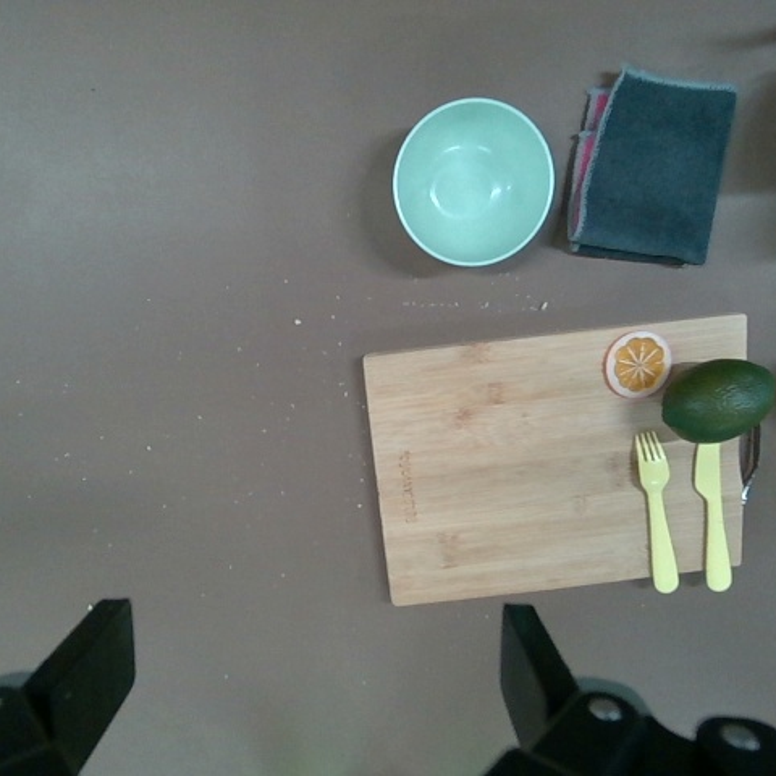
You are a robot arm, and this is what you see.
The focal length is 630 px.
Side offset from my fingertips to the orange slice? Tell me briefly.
About 24.7 cm to the right.
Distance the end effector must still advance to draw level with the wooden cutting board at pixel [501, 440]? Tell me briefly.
The wooden cutting board: 38.1 cm.
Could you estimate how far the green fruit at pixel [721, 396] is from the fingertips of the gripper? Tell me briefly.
About 43.2 cm.
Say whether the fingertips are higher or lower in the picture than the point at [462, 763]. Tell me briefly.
In the picture, the fingertips appear higher than the point at [462, 763].
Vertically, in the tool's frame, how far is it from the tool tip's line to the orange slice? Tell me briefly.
4.3 cm up relative to the gripper axis.
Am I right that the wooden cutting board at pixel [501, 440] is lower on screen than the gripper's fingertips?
No.
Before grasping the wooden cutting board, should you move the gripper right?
Yes.
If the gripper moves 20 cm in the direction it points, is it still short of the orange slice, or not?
Yes.
